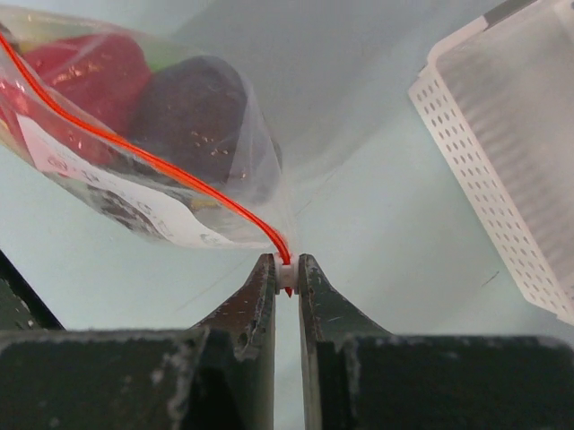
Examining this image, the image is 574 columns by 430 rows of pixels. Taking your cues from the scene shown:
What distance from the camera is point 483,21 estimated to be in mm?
330

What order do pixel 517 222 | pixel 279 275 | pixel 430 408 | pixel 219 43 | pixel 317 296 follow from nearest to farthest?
1. pixel 430 408
2. pixel 317 296
3. pixel 279 275
4. pixel 517 222
5. pixel 219 43

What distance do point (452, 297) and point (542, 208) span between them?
14.0cm

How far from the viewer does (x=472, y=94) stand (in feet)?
1.35

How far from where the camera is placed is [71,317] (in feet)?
1.31

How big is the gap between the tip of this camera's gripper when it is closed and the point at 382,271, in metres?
0.28

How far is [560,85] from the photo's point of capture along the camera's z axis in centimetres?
41.6

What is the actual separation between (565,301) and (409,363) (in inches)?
15.41

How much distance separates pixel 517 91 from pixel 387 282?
0.25 meters

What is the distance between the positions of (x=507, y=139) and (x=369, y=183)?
159 mm

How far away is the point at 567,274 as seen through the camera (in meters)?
0.42

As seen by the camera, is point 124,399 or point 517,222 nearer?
point 124,399

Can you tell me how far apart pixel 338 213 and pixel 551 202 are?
0.774 ft

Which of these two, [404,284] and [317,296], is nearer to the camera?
[317,296]

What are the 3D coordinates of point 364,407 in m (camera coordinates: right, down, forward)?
(0.006, 0.015, 0.031)

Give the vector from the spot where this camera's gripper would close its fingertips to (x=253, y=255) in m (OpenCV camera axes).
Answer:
(-0.036, 0.025, 0.254)

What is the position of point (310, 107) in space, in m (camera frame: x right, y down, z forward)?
(0.025, -0.113, 0.405)

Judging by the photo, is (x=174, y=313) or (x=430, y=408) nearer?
(x=430, y=408)

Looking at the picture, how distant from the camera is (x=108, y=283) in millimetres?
400

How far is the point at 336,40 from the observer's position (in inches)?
15.98

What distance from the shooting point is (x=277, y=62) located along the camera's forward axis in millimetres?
403

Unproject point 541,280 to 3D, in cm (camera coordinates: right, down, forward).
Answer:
(23.9, 6.2, 35.7)

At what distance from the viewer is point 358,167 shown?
0.41 m

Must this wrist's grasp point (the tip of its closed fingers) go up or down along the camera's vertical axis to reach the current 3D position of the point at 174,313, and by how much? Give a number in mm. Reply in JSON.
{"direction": "down", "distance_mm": 85}

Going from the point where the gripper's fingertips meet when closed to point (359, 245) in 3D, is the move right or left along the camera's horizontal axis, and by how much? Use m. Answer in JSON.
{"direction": "right", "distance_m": 0.076}

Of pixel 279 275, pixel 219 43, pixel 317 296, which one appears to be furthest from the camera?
pixel 219 43

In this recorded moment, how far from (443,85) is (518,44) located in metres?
0.16
